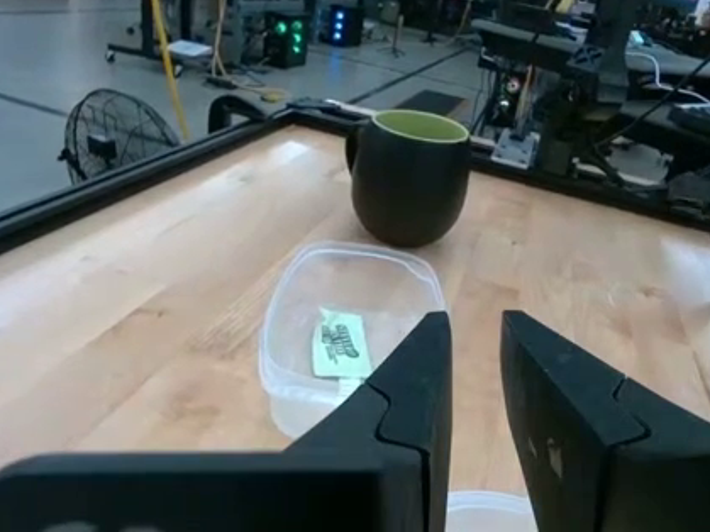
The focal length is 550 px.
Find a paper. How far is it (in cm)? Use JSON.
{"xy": [339, 344], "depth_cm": 35.1}
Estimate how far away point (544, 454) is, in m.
0.080
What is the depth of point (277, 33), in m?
4.195
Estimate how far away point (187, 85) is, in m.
3.477
